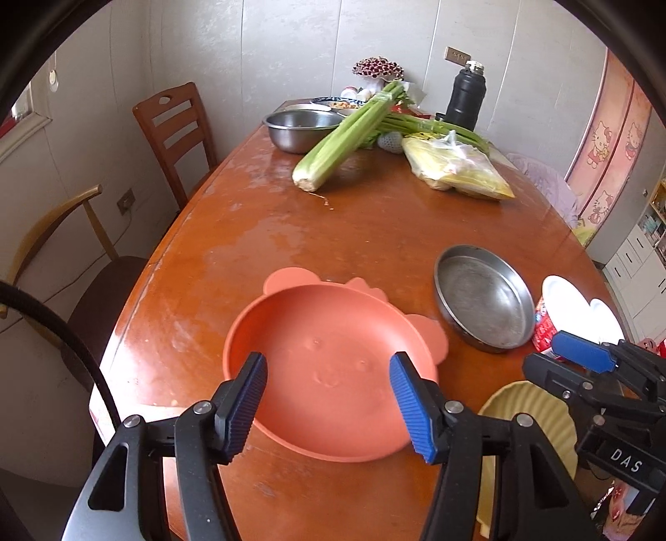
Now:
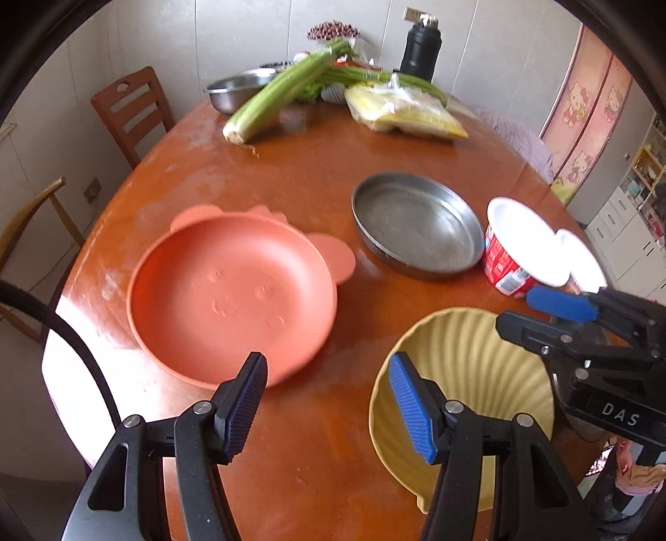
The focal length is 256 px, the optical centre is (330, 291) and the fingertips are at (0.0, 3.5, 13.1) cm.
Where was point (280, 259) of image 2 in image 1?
[379, 334]
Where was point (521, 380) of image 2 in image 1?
[553, 436]
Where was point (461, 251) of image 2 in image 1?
[516, 324]
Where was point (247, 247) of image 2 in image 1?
[345, 318]
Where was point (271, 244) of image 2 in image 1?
[370, 318]
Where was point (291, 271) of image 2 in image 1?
[389, 348]
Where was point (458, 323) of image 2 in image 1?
[515, 396]
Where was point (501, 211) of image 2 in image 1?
[552, 288]
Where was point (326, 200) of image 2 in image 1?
[405, 268]
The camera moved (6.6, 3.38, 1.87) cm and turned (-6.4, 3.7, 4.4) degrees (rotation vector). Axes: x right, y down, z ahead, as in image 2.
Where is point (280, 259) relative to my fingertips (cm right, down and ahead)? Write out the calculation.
Match in image 1: (379, 334)
Lens distortion: small
With the camera's turn undone = (379, 334) rotated by (6.4, -3.7, -4.4) degrees = (364, 302)
Shift in x = 364 - 280 = 84 px
Pixels from centre = 364 - 330 = 34 px
Depth = (focal length * move right - pixels from centre * move ahead) / shift = (256 * 6.6 - 34 * 1.87) / 84 = (1689.6 - 63.58) / 84 = 1626.02 / 84 = 19.4 cm
Right of the camera = (x - centre x) * depth / focal length = (280 - 330) * 19.4 / 256 = -3.8 cm
Down from the camera = (y - centre y) * depth / focal length = (259 - 291) * 19.4 / 256 = -2.4 cm
From the fingertips = (right, down, depth) - fingertips = (-3.8, -2.4, 19.4) - (0.0, 3.5, 13.1) = (-3.8, -5.9, 6.3) cm
Between the fingers? no
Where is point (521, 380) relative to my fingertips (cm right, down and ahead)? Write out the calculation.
Match in image 1: (553, 436)
Lens distortion: too large to triangulate
Depth by eye ≈ 15.2 cm
Right of the camera ≈ 15.1 cm
Down from the camera ≈ 7.1 cm
From the fingertips = (right, down, depth) - fingertips = (15.1, 7.1, 15.2) - (0.0, 3.5, 13.1) = (15.1, 3.6, 2.1) cm
Between the fingers? no
